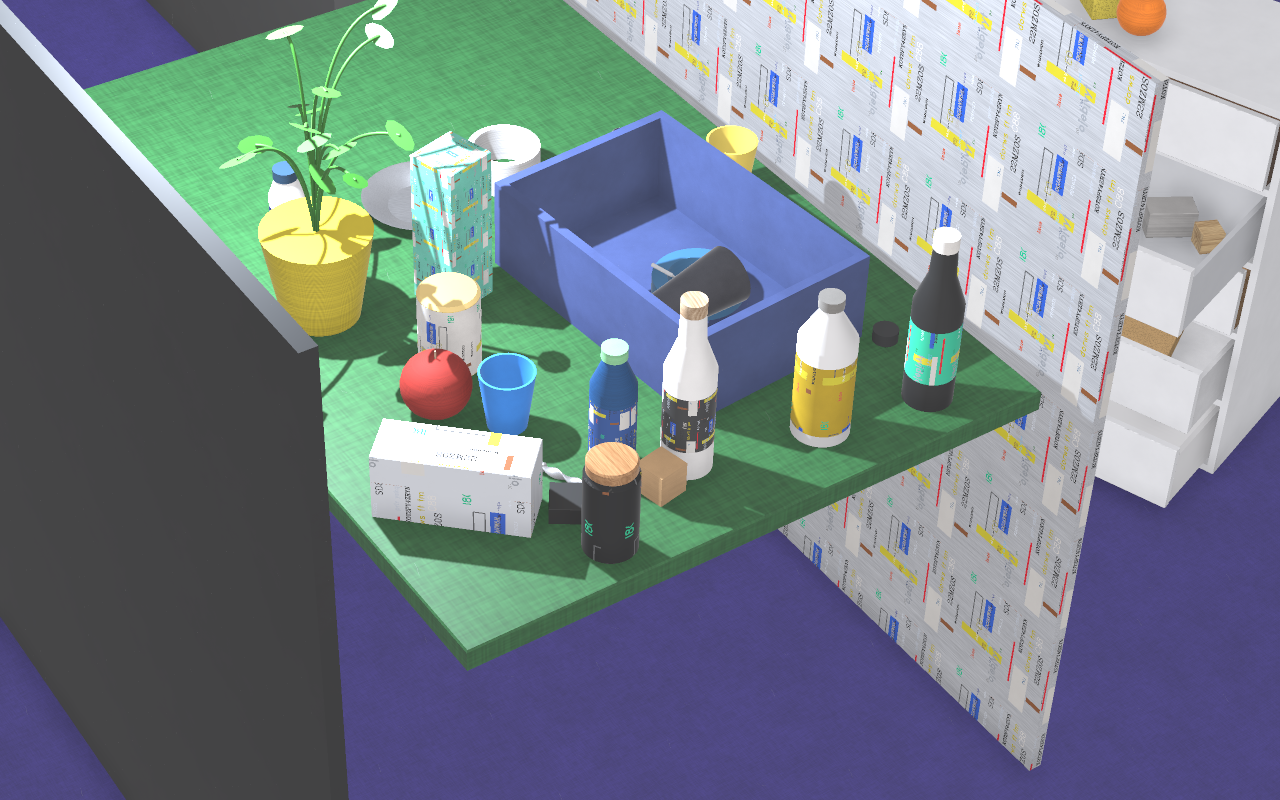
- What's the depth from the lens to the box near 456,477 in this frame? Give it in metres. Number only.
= 2.75
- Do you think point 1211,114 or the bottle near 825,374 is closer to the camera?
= bottle near 825,374
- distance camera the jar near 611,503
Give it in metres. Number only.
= 2.70
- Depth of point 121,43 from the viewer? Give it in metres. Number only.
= 4.82
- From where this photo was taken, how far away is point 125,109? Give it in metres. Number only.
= 3.40
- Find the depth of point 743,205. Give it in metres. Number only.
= 3.14
